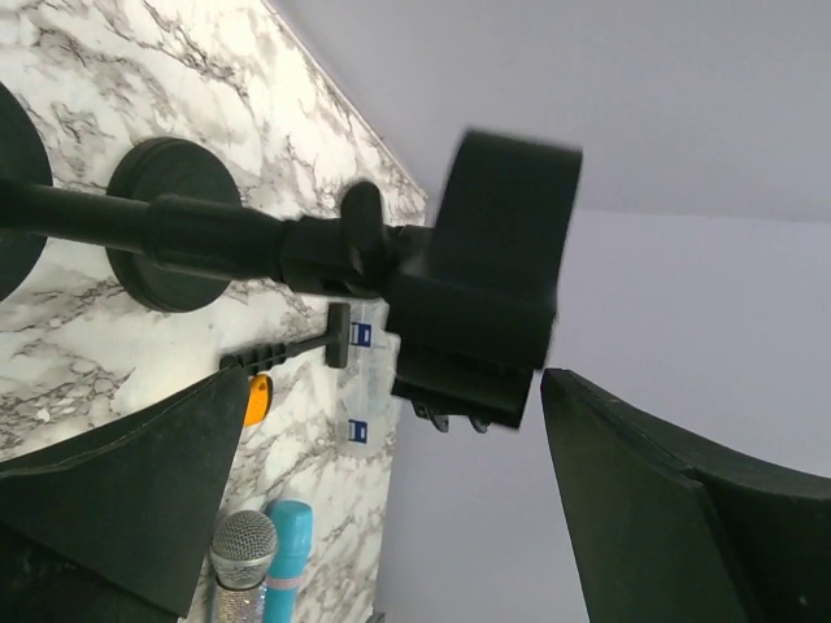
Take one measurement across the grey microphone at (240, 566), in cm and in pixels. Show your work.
Actual span ≈ 4.1 cm
Endpoints: (213, 566), (269, 566)
Span in the image = 269 - 213 = 56 px
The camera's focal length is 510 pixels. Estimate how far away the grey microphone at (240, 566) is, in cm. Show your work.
Depth = focal length · actual span / span in the image = 510 · 4.1 / 56 = 37.3 cm
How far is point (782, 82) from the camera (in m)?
0.43
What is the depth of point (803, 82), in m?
0.42
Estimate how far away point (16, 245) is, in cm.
21.5
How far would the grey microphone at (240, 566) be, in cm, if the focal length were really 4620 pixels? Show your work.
Depth = focal length · actual span / span in the image = 4620 · 4.1 / 56 = 338.2 cm
